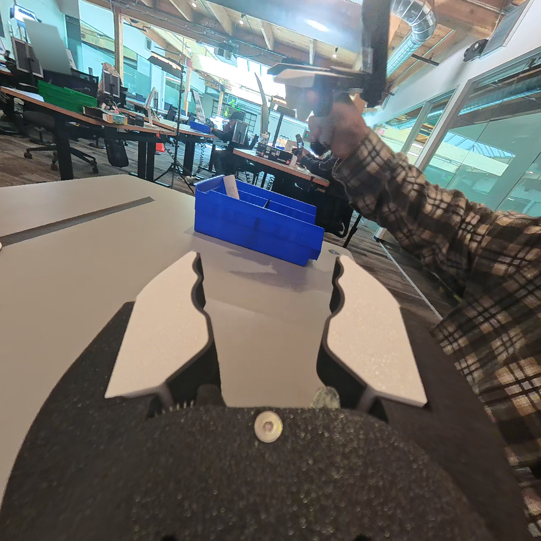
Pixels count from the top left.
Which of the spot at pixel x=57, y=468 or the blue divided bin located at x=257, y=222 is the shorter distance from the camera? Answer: The spot at pixel x=57, y=468.
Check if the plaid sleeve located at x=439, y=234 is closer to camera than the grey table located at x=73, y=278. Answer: Nope.
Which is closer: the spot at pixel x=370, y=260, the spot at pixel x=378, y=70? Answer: The spot at pixel x=378, y=70.
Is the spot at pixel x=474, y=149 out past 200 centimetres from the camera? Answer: Yep.
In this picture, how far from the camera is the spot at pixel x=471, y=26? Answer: 280.5 centimetres.
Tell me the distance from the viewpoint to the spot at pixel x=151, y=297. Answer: 8.9 centimetres.
